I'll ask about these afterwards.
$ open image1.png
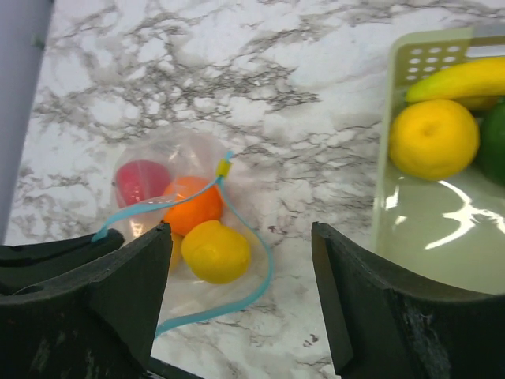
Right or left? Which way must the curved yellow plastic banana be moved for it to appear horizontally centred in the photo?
left

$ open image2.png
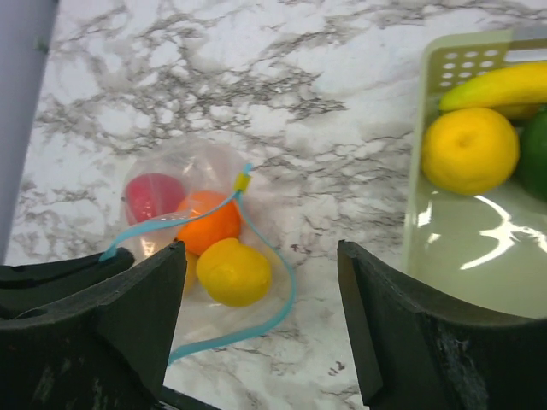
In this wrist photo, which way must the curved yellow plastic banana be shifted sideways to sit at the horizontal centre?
left

